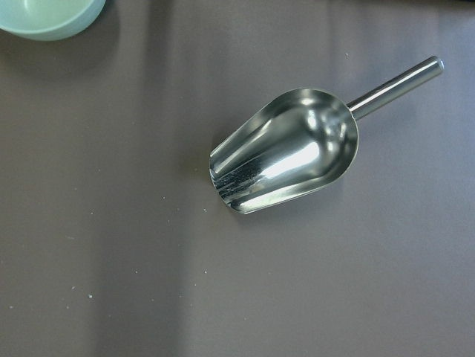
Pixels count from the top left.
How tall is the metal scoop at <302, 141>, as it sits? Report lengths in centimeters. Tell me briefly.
The metal scoop at <302, 141> rises 5.8 cm from the table.
